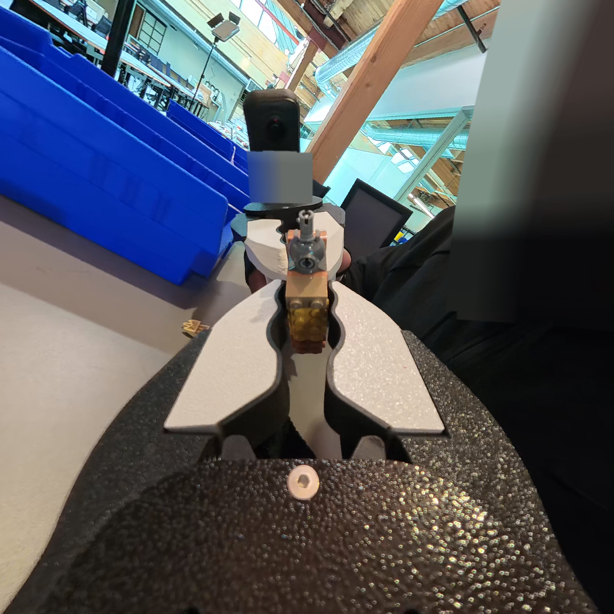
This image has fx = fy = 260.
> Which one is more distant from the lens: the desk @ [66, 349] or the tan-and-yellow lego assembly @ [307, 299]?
The desk is more distant.
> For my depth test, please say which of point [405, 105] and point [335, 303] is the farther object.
Point [405, 105] is the more distant one.
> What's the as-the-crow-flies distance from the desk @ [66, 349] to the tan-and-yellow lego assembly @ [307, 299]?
That's roughly 0.148 metres.
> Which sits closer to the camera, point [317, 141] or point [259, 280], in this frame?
point [259, 280]
